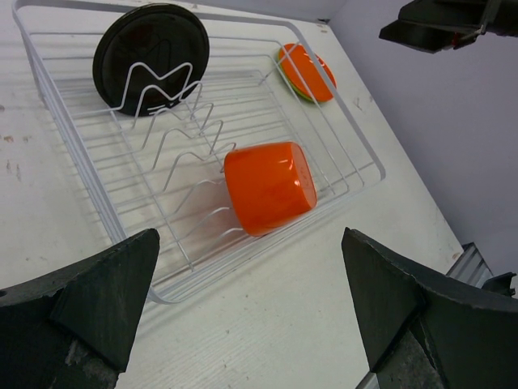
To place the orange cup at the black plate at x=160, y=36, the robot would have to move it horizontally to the left in the image.
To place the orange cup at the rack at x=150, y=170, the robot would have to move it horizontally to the left in the image.
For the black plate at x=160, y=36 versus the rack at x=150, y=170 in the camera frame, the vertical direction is up.
